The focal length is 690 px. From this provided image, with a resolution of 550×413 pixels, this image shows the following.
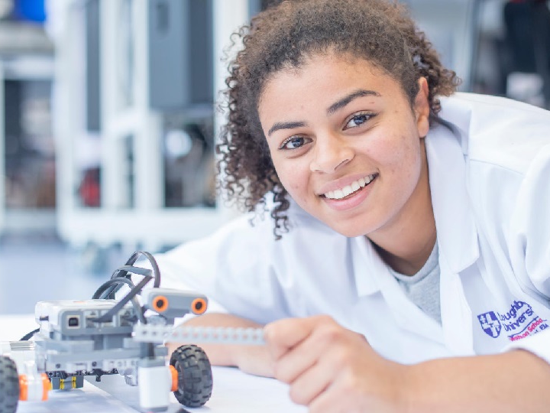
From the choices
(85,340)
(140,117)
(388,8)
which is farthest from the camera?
(140,117)

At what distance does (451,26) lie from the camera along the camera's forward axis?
4.03 metres

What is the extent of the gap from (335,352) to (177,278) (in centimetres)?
60

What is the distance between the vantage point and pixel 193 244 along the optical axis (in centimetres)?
110

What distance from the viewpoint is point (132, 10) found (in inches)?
96.1

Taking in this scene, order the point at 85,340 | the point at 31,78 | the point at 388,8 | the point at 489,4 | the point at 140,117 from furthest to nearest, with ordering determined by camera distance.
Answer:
the point at 31,78 > the point at 489,4 > the point at 140,117 > the point at 388,8 > the point at 85,340

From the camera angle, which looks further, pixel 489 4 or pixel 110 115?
pixel 489 4

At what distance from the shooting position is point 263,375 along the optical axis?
913mm

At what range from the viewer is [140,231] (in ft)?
7.71

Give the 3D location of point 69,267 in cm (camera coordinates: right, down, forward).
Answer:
(-92, 27, 309)

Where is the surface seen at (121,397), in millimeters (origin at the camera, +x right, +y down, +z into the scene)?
(-168, 209, 753)

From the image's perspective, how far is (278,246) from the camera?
40.0 inches

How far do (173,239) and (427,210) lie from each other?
55.5 inches

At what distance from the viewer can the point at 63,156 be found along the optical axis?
340 cm

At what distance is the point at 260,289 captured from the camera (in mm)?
1027

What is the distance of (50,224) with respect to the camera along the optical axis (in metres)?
5.31

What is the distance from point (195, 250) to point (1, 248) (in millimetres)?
3929

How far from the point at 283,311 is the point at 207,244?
16cm

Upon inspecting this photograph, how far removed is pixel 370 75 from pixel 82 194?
117 inches

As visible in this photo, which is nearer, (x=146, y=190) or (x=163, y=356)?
(x=163, y=356)

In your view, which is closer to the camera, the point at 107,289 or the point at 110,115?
the point at 107,289

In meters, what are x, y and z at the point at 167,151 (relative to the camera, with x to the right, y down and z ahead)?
(-0.48, -0.24, 3.08)

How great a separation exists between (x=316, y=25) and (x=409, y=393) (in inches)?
18.7
